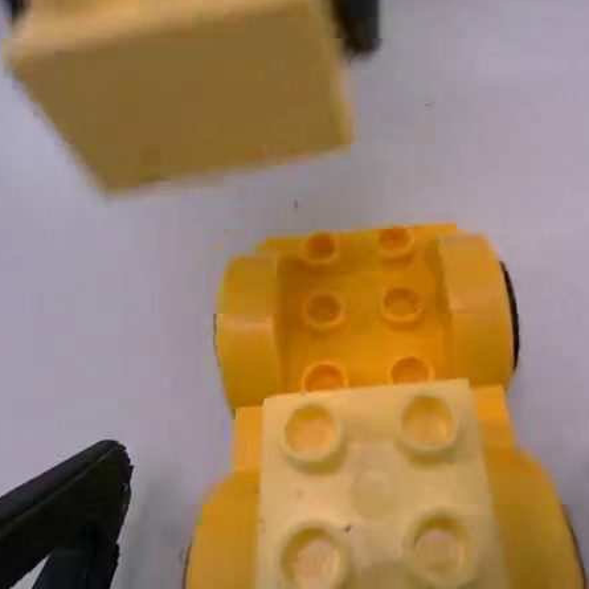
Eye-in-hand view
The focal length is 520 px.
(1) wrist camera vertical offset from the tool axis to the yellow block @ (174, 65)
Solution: 6.9 cm up
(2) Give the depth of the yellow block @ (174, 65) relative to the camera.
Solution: 5.3 cm
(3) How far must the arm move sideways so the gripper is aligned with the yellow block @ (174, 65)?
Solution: 2.1 cm to the left
